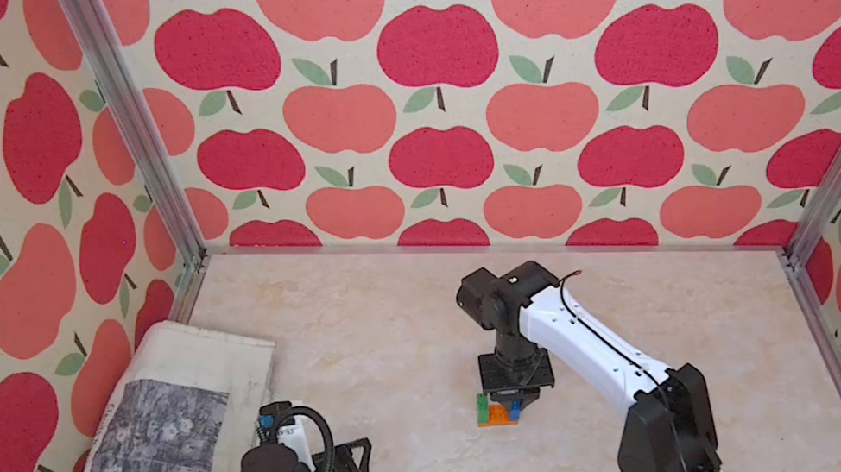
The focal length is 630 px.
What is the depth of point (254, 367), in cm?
100.8
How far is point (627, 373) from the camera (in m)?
0.655
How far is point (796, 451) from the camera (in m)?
0.953
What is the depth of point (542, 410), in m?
1.015
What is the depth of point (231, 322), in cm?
114.5
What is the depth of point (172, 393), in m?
0.947
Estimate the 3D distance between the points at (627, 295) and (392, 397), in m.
0.472
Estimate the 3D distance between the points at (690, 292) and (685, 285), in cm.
2.1
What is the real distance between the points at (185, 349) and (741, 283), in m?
0.982
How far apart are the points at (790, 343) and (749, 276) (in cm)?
15.7
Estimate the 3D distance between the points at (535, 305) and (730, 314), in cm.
56.9
